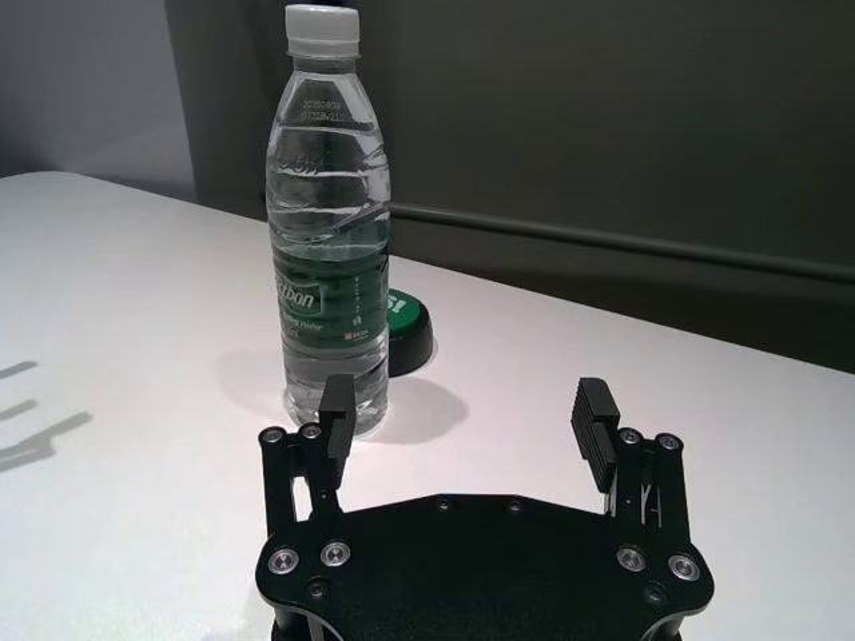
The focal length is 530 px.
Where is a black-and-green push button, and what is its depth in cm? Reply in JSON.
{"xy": [410, 333], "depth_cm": 38.8}
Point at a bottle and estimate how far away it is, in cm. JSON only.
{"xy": [327, 167], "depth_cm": 24.6}
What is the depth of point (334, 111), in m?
0.238
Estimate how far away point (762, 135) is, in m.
0.770
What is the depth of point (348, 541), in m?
0.106
